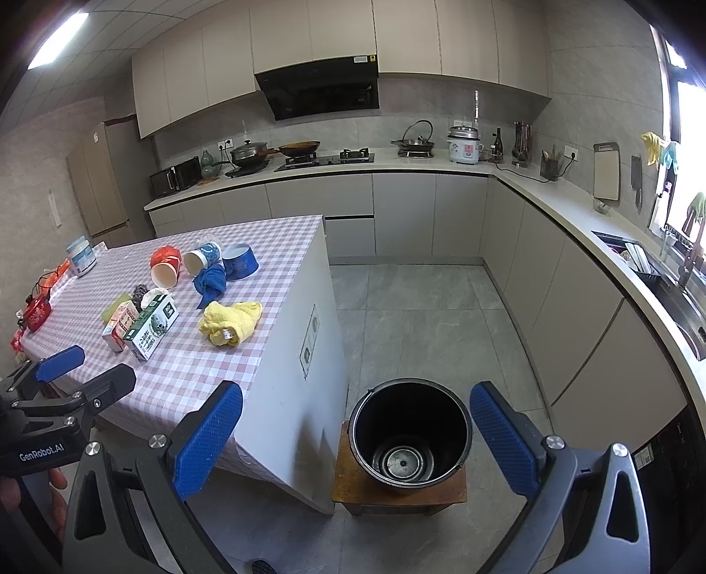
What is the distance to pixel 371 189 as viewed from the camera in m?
1.74

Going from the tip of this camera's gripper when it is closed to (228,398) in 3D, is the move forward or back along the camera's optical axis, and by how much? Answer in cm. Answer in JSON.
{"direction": "back", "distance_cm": 2.7}

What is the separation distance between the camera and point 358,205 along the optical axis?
6.027 ft

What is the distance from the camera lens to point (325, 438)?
0.80 metres

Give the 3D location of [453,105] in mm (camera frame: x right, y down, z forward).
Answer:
(808, -1648, 1678)

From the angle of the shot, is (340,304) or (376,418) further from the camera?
(340,304)

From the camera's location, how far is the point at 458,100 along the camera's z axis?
1643mm

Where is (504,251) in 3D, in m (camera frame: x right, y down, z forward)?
(0.978, -0.353, 1.567)

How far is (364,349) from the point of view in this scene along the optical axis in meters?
1.51

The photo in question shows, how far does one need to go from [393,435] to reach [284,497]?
649 millimetres

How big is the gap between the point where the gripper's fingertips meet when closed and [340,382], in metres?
1.02

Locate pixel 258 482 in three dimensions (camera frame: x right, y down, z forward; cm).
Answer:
(-42.7, 77.7, 94.4)

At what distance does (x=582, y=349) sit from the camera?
800mm

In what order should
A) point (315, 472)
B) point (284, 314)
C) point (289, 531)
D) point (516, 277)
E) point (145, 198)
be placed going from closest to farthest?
point (284, 314) → point (315, 472) → point (289, 531) → point (516, 277) → point (145, 198)

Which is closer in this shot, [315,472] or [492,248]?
[315,472]

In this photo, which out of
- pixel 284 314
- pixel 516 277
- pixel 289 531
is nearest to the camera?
pixel 284 314

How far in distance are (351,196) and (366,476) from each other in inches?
66.68

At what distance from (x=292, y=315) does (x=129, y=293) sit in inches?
20.45

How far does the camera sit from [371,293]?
1.90 m

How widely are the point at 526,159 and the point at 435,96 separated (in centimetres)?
91.3

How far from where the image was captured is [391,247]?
6.739 ft

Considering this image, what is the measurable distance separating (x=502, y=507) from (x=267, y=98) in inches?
116.10

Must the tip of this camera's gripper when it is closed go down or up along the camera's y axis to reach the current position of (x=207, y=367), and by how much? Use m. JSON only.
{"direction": "down", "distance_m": 0.060}

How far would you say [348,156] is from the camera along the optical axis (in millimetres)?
1810

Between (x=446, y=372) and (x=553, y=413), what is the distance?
628 mm

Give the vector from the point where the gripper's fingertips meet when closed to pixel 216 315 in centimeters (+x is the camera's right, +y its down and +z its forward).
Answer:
(-21.8, -2.0, 25.3)

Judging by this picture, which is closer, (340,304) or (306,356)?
(306,356)
